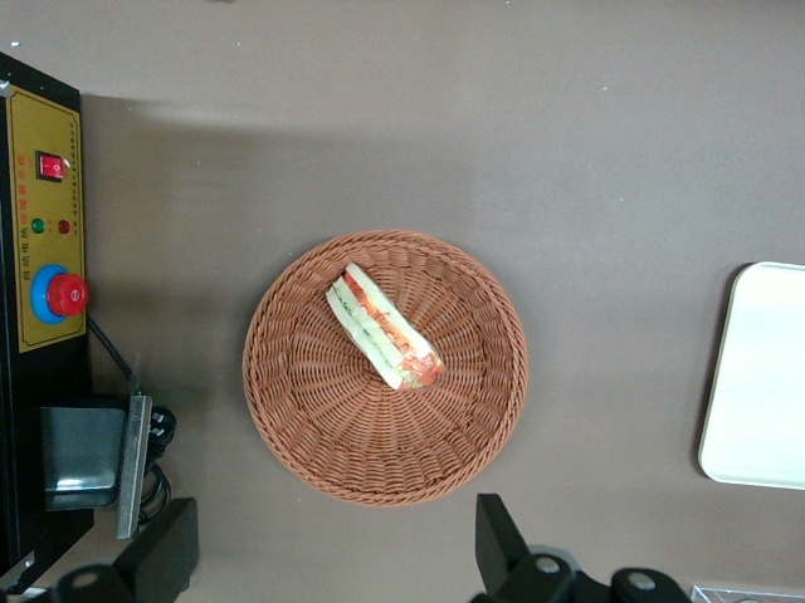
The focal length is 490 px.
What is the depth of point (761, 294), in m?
0.524
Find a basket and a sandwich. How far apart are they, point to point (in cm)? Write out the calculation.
Basket: at (289, 415), depth ≈ 50.4 cm
Sandwich: at (384, 329), depth ≈ 45.1 cm
Gap across the image ≈ 13.5 cm
Depth gap = 50.4 − 45.1 = 5.3 cm
Straight-line distance = √(gap across the image² + depth gap²) = √(13.5² + 5.3²) = 14.5 cm
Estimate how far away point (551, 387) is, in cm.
53.2
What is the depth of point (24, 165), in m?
0.390
